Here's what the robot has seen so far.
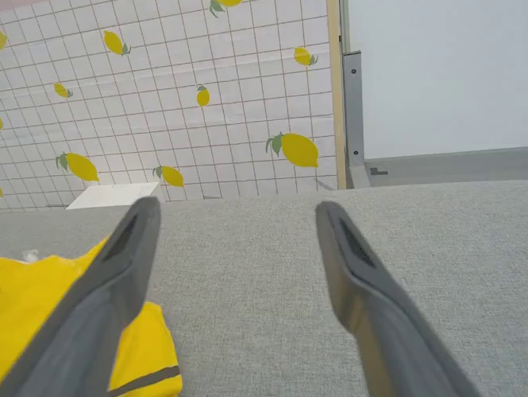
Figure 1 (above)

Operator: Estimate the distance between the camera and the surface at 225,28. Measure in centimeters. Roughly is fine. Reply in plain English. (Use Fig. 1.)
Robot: Close to 78 cm.
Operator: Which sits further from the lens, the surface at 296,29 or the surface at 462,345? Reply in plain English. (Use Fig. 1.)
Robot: The surface at 296,29 is the more distant one.
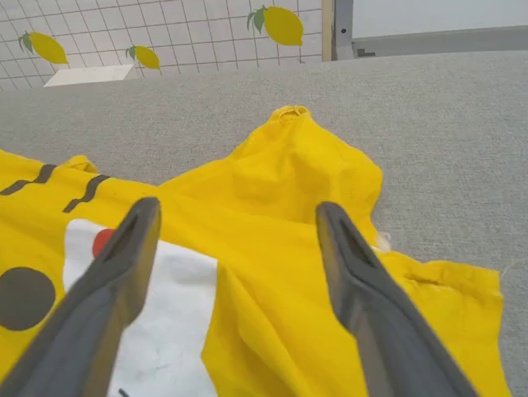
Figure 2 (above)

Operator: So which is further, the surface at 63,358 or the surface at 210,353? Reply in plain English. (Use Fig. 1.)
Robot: The surface at 210,353 lies farther out.
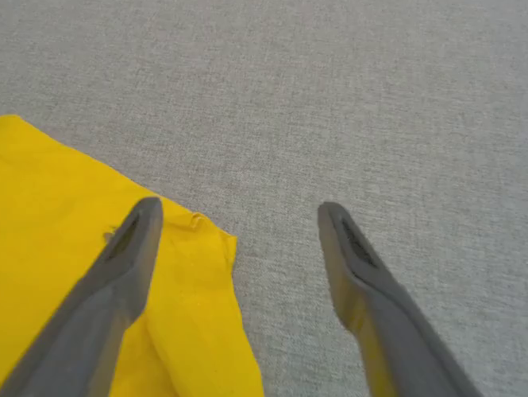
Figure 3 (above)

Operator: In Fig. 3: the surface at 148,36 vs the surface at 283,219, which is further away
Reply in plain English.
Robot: Probably the surface at 148,36.
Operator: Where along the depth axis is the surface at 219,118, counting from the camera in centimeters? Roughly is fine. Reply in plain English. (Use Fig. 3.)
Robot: Close to 20 cm.
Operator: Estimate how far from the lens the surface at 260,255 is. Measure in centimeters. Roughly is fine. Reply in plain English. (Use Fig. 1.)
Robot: The camera is 34 cm from the surface at 260,255.
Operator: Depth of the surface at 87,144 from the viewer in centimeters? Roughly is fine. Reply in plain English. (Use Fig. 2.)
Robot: Roughly 32 cm.
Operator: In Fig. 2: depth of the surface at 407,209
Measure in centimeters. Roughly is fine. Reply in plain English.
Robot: Estimated at 24 cm.
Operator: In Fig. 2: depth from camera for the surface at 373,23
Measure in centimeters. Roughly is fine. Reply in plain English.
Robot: The camera is 98 cm from the surface at 373,23.
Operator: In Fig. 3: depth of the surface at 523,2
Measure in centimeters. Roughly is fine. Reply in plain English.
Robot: Estimated at 28 cm.
